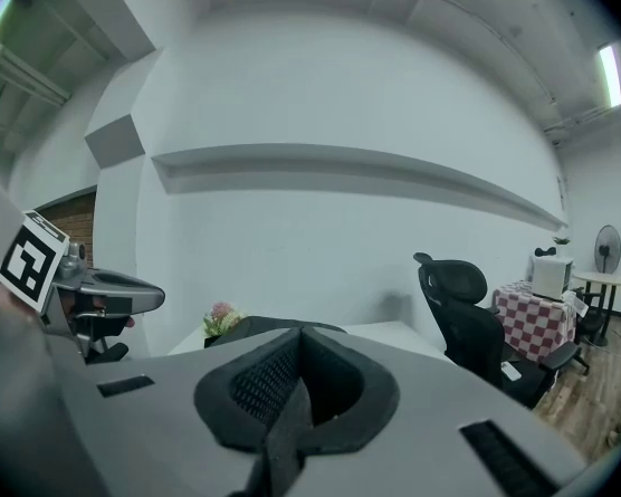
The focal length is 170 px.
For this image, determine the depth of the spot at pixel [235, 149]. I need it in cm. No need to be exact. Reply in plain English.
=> Looks like 62 cm.
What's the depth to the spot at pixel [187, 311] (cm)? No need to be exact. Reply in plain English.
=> Around 73 cm.
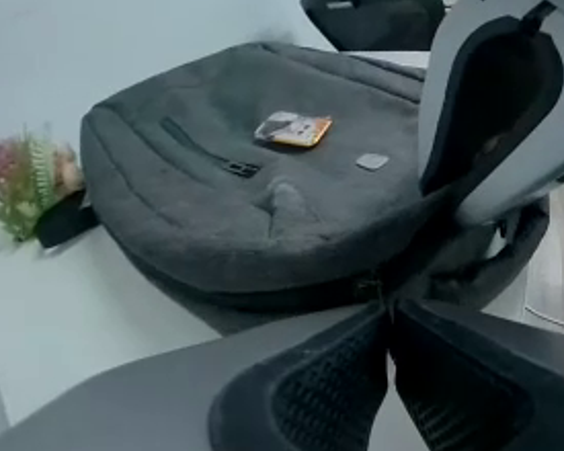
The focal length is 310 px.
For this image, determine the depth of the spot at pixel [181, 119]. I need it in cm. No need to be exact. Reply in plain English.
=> Looks like 32 cm.
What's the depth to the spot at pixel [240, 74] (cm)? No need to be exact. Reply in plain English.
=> Around 38 cm.
